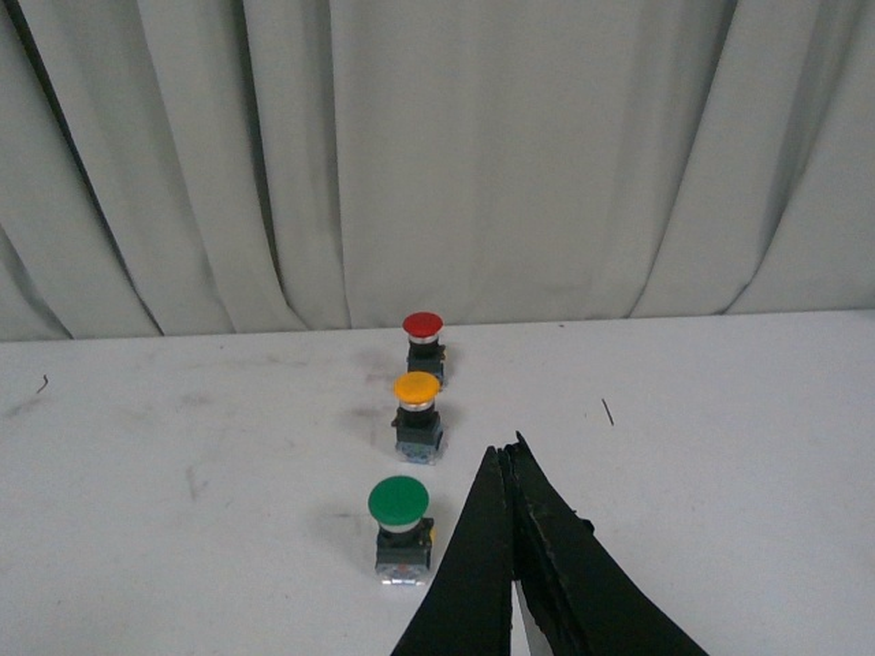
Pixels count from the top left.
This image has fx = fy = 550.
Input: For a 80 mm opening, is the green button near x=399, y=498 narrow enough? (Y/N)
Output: Y
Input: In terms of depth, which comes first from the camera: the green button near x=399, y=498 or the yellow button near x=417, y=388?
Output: The green button
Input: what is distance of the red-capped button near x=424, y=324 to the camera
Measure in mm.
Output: 508 mm
